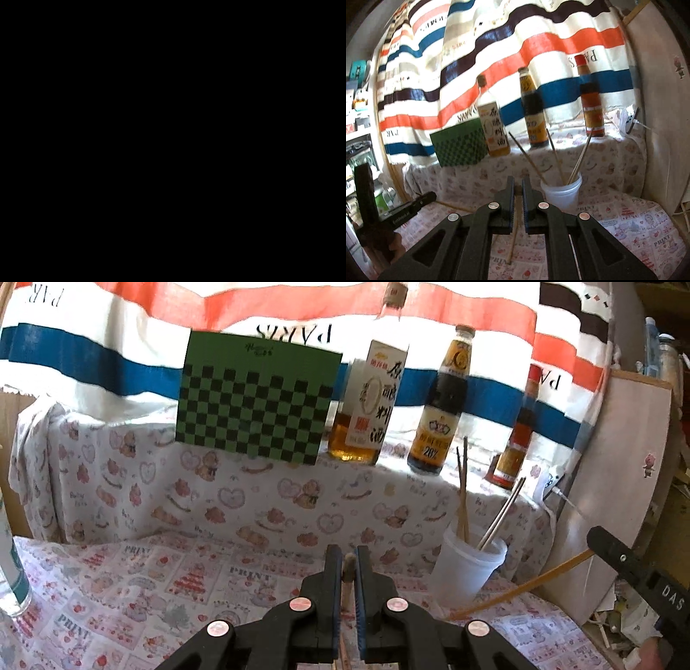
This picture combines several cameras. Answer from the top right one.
**Question:** Can you tell if the cup seen at 562,194 is more than 10 centimeters away from the camera?
**Answer:** yes

**Question:** Give me the depth of the spot at 473,81. (Unit: centimeters) Just the number.
**Answer:** 42.4

**Question:** Give me the depth of the spot at 608,214. (Unit: centimeters) Just the number.
**Answer:** 22.8

**Question:** Please tell me the depth of the spot at 589,207 as seen from the camera. (Unit: centimeters) Just the number.
**Answer:** 28.1

**Question:** farther from camera: the spot at 585,80 or the spot at 451,91?
**Answer:** spot at 451,91

**Question:** Does the spot at 598,54 appear closer to the camera than the spot at 481,54 in this picture?
**Answer:** yes

**Question:** What's the straight distance from the spot at 585,80 over to the cup seen at 562,194? (Unit: centimeters) Just the number.
**Answer:** 31.6

